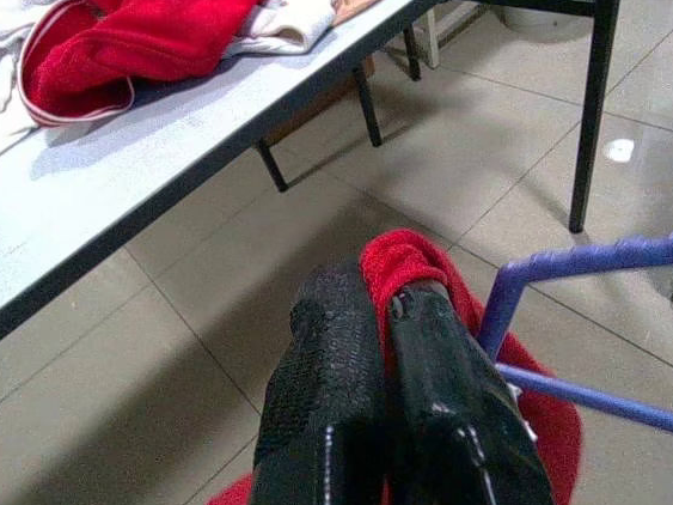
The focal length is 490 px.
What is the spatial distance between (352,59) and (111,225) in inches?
7.22

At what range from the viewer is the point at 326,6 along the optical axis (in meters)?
0.33

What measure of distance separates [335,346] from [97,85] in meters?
0.32

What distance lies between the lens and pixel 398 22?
1.100 ft

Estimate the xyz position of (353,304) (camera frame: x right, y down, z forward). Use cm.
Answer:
(0.2, 0.8, 7.1)

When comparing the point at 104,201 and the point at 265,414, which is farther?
the point at 104,201

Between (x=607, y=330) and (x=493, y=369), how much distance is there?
38.86 inches

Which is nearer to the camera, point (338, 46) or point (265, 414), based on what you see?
point (265, 414)

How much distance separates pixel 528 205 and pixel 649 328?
36.8cm

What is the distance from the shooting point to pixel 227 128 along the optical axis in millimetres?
286

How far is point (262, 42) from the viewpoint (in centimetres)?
32.8

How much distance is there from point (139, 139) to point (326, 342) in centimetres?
28.3

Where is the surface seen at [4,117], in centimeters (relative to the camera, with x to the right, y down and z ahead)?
(-25.5, -10.3, 36.7)

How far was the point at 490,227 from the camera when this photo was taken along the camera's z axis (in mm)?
1126

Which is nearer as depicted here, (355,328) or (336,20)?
(355,328)

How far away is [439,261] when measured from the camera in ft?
0.30

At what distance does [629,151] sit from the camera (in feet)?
3.84

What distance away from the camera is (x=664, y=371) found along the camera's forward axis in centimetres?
84.7

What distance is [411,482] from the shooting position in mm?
60

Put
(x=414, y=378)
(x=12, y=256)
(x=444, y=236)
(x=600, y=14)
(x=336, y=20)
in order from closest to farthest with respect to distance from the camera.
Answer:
1. (x=414, y=378)
2. (x=12, y=256)
3. (x=336, y=20)
4. (x=600, y=14)
5. (x=444, y=236)

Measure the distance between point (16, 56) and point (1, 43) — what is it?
0.01m

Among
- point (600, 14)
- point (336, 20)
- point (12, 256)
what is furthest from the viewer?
point (600, 14)

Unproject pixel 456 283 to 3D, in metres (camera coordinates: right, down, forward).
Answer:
(0.023, 0.006, 0.092)
